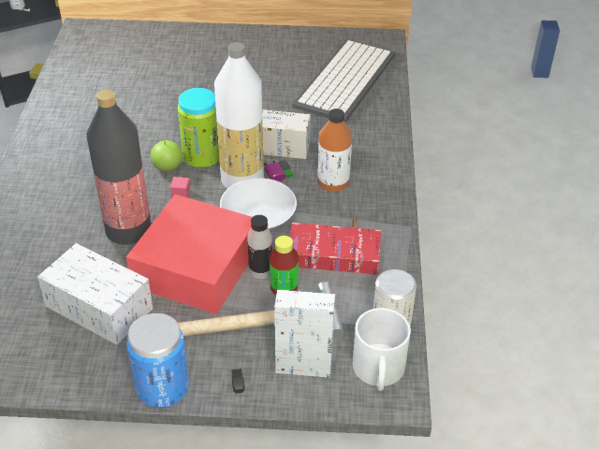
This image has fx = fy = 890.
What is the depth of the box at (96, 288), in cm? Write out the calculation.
Real size ≈ 11.9 cm
Endpoints: (78, 323), (111, 261)
Size in pixels = √((111 - 78)² + (323 - 261)²) = 70 px
Distance from the camera = focal length · real size / size in pixels = 890 · 11.9 / 70 = 151.3 cm
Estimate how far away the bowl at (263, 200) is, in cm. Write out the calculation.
Real size ≈ 13.5 cm
Endpoints: (231, 186), (292, 213)
Size in pixels = √((292 - 231)² + (213 - 186)²) = 67 px
Distance from the camera = focal length · real size / size in pixels = 890 · 13.5 / 67 = 179.3 cm
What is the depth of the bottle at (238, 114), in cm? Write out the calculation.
Real size ≈ 8.5 cm
Endpoints: (216, 116), (261, 113)
Size in pixels = √((261 - 216)² + (116 - 113)²) = 45 px
Distance from the camera = focal length · real size / size in pixels = 890 · 8.5 / 45 = 168.1 cm
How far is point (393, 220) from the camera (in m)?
1.733
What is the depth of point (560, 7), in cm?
366.9
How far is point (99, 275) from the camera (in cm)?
151.3
